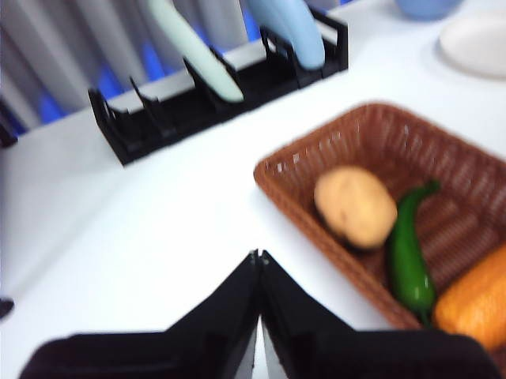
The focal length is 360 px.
Tell me the distance from the camera to the smooth tan potato.
Options: 20cm | 32cm | 8cm | 13cm
Answer:
32cm
What's the actual width across the smooth tan potato?
Options: 8cm | 16cm | 30cm
Answer:
8cm
